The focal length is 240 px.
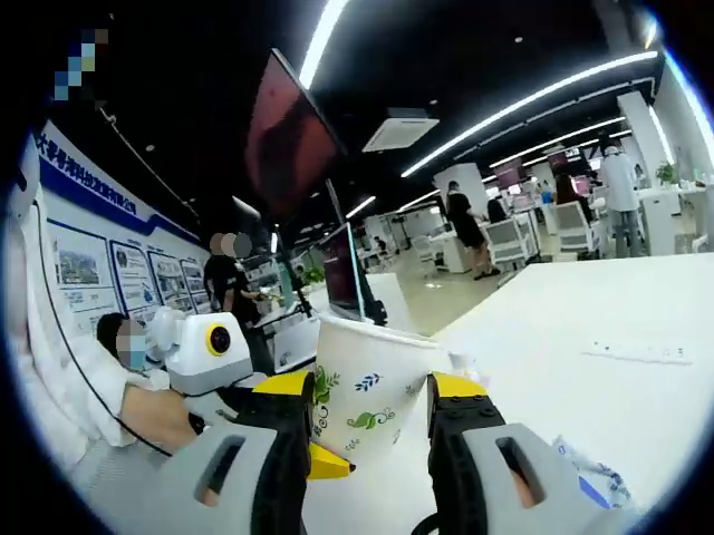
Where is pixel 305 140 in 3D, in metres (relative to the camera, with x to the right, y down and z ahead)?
(-0.141, -0.292, 0.454)

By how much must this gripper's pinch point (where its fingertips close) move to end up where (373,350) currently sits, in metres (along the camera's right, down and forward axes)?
(-0.009, -0.020, -0.027)

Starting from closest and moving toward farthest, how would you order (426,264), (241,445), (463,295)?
(241,445)
(463,295)
(426,264)

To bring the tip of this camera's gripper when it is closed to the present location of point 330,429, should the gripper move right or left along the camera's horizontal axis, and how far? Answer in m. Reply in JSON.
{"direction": "left", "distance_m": 0.029}

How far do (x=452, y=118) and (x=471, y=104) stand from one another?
464mm

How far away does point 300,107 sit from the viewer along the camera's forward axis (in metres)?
0.395

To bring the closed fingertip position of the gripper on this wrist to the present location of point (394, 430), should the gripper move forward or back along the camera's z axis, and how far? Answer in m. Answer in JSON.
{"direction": "back", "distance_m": 0.035}

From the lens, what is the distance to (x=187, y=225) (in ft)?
10.891

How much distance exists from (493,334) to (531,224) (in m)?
3.300

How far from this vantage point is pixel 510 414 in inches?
11.12

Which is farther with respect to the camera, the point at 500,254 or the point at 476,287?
the point at 476,287

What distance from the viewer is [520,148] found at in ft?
13.399

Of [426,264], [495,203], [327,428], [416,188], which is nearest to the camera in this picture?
[327,428]

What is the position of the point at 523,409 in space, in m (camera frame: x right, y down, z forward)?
(0.258, 0.229, 0.275)

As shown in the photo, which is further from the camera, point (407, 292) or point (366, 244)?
point (366, 244)

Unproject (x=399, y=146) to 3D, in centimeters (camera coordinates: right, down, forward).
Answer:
(51.7, -202.8, 341.0)

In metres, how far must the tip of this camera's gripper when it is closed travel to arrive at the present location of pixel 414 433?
0.317

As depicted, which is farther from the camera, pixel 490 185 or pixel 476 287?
pixel 490 185

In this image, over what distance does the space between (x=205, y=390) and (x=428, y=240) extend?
191.97 inches

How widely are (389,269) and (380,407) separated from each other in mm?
5120

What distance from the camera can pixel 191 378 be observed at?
0.124 m

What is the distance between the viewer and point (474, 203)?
5.064m

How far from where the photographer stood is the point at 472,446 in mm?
47

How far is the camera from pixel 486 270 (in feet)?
11.298

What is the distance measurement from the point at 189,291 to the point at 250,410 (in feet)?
12.182

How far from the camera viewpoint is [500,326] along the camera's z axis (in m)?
0.578

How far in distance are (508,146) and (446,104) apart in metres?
2.745
